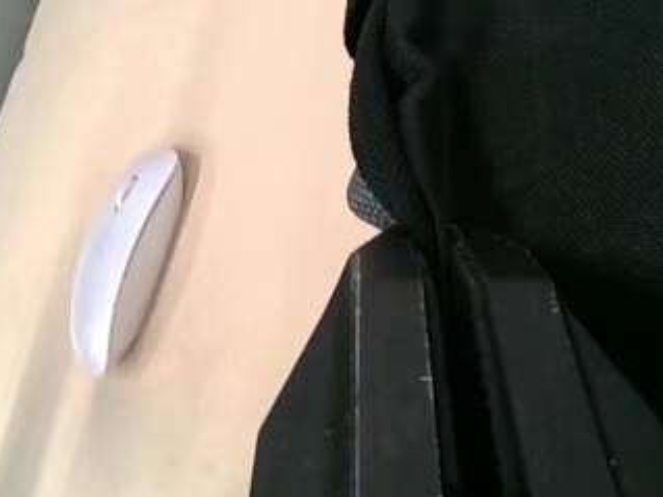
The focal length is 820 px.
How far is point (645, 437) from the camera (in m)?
0.06
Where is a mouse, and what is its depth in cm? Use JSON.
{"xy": [129, 244], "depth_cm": 34.6}
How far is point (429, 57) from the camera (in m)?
0.12
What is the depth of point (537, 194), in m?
0.11
